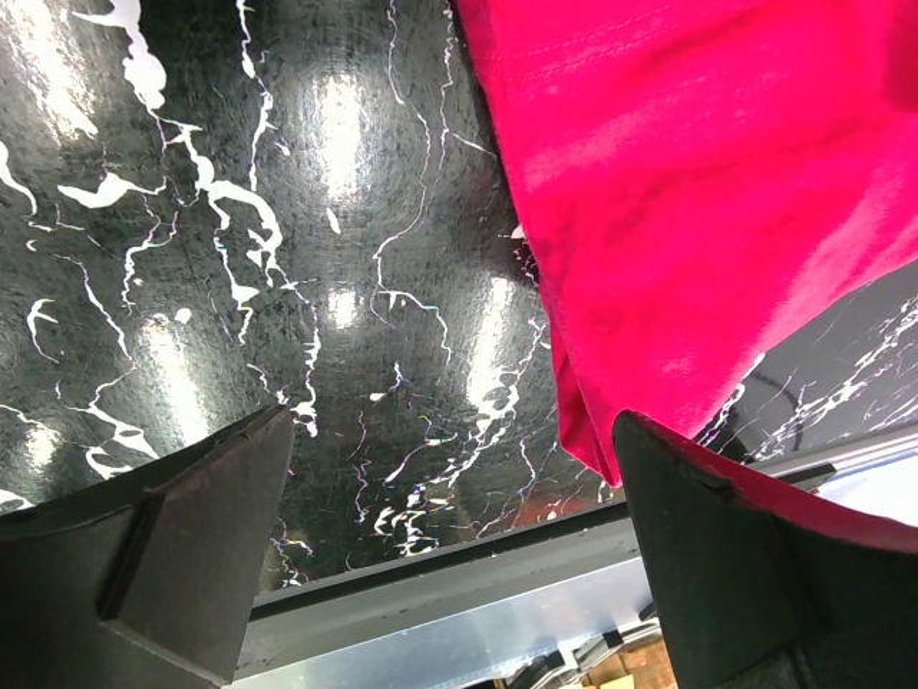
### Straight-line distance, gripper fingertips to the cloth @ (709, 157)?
About 12.7cm.

